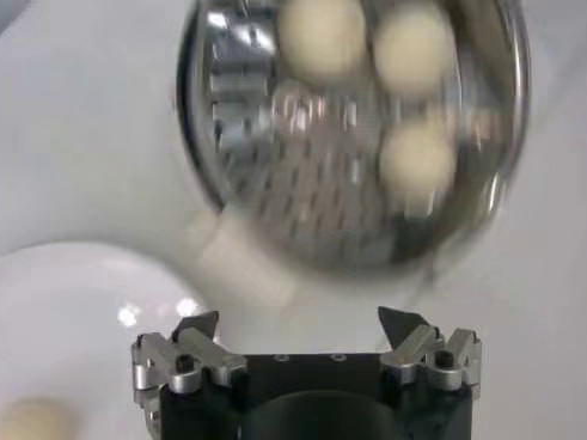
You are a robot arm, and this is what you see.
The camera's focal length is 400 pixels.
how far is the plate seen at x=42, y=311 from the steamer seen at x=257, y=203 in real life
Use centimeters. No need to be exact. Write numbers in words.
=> Twenty-seven centimetres
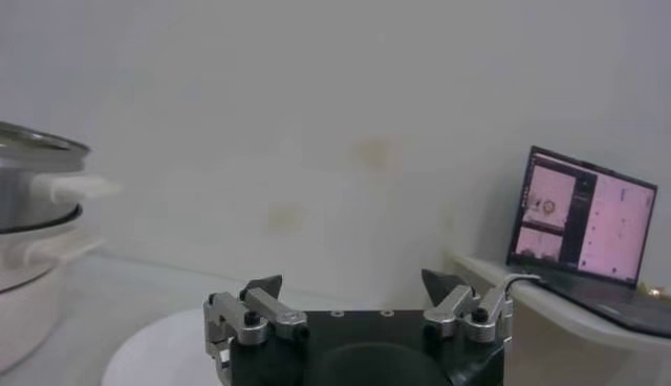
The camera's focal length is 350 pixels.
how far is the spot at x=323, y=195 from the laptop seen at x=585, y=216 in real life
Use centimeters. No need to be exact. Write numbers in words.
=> Fifty-seven centimetres
